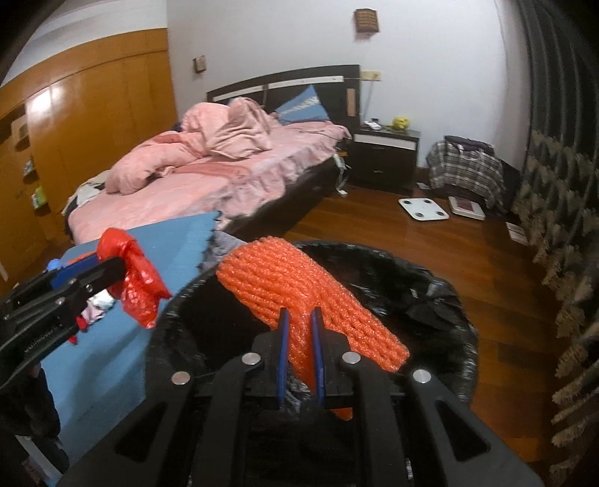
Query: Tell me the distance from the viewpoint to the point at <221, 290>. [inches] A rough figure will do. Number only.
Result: 12
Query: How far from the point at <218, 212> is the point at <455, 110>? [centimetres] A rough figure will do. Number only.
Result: 192
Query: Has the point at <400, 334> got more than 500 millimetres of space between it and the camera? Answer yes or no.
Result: No
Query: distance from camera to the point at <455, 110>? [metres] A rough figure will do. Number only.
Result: 1.23
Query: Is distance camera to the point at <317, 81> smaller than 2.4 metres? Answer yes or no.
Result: Yes
